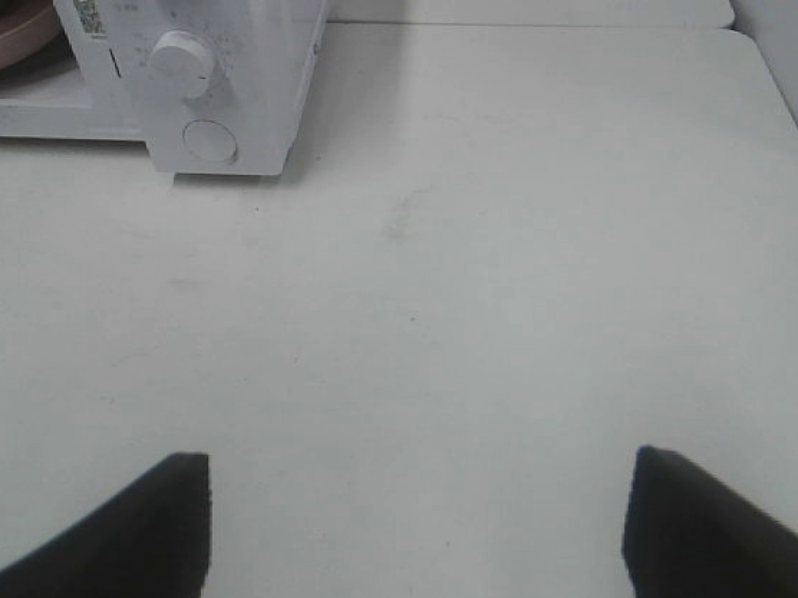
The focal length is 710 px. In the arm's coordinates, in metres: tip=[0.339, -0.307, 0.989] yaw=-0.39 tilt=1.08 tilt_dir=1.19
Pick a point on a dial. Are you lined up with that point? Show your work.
Dial: pixel (181, 62)
Spot straight below the gripper: below the image
Error right in the image ≈ -0.138 m
Error up in the image ≈ 0.342 m
Image right, in the arm's axes = (cos(yaw), sin(yaw)) = (cos(-0.39), sin(-0.39)) = (0.925, -0.380)
Image up, in the arm's axes = (-sin(yaw), cos(yaw)) = (0.380, 0.925)
Move = error right × image right + error up × image up = -0.138 × (0.925, -0.380) + 0.342 × (0.380, 0.925) = (0.002, 0.369) m
Goal = tip + move = (0.339, -0.307) + (0.002, 0.369) = (0.341, 0.062) m
Length of the move = √(0.002² + 0.369²) = 0.369 m
Lined up (within 0.02 m)? 0.369 ≥ 0.02, so no
